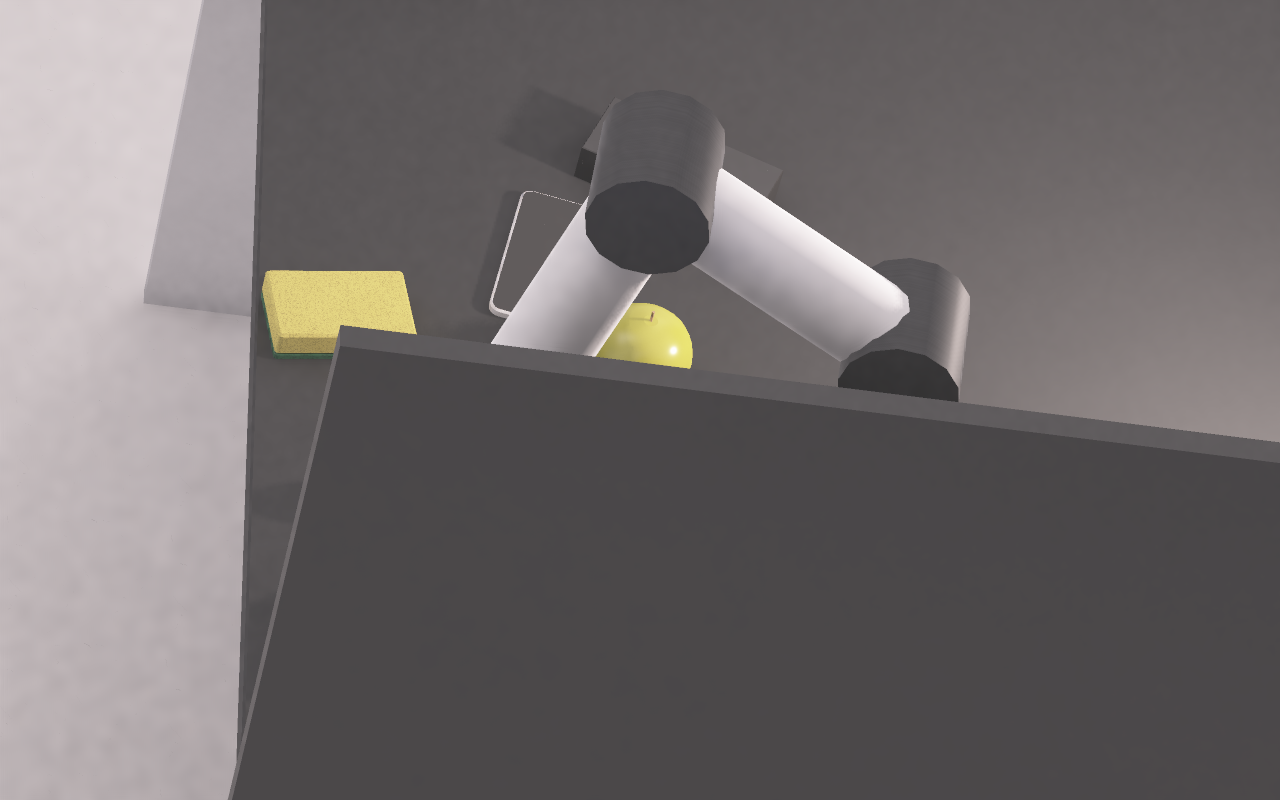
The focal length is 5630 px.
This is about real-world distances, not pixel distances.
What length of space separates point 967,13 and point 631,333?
0.62 meters

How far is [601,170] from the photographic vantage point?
3.93 metres

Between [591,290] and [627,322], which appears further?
[627,322]

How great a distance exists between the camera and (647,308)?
4.52 metres

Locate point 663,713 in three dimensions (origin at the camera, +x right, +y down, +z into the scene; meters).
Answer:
(0.017, 0.227, 4.079)

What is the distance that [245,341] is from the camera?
560.4 centimetres

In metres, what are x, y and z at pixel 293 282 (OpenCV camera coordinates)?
(-0.279, -0.094, 4.523)

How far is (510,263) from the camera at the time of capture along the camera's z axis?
461.8 centimetres

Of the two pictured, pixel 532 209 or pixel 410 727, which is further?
pixel 532 209

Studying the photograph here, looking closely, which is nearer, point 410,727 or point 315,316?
point 410,727

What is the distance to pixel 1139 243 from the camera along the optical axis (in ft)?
15.75

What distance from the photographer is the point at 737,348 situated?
4615 millimetres

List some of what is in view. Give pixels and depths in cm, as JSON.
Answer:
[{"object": "sponge", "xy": [328, 304], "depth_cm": 451.4}]

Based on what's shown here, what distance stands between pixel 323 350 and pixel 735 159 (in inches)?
16.91

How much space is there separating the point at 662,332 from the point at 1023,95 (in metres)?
0.55

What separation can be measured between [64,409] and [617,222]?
5.461 feet

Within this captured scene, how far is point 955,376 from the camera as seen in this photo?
13.236 ft

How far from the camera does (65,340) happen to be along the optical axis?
18.225ft
